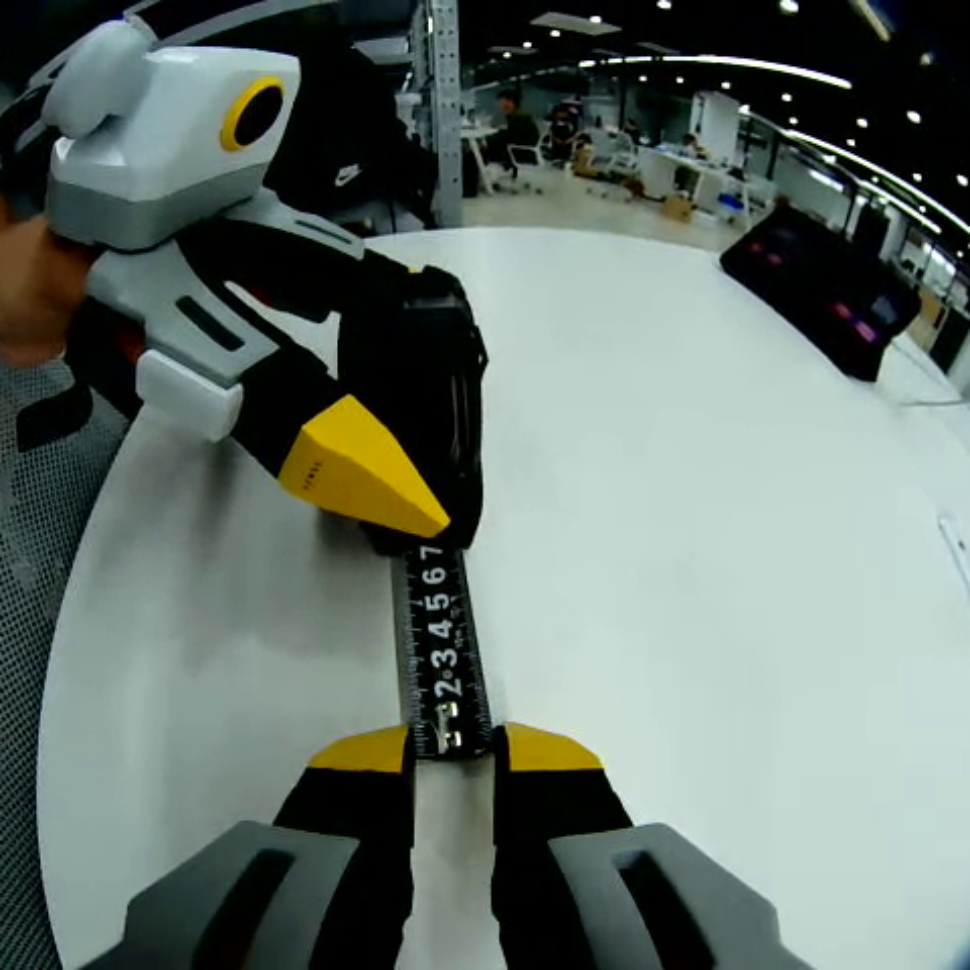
Operator: Edge to edge, how wide is the black tape measure, in metres?
Robot: 0.026 m.
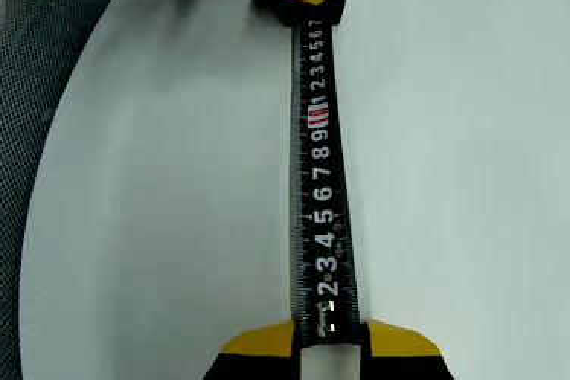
Operator: Edge to edge, how wide is the tape measure located at x=325, y=289, in metres?
Robot: 0.021 m.
